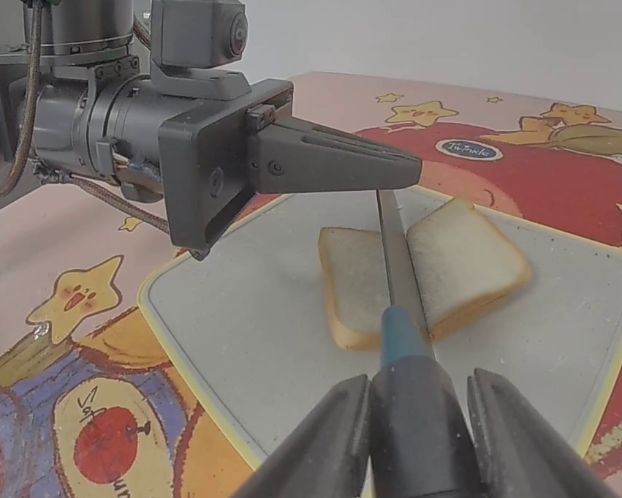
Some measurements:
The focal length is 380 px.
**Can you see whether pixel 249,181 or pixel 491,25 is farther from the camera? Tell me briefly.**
Pixel 491,25, I'd say.

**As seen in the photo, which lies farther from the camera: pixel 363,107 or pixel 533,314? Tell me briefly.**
Pixel 363,107, I'd say.

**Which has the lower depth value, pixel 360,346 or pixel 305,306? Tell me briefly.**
Pixel 360,346, it seems.

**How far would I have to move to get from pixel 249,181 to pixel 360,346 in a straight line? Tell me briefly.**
Somewhere around 0.089 meters.

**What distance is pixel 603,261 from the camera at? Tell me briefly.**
Maybe 0.168 meters.

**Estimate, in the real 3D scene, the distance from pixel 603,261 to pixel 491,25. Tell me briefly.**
0.349 meters or so.

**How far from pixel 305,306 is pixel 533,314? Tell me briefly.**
Close to 0.119 meters.

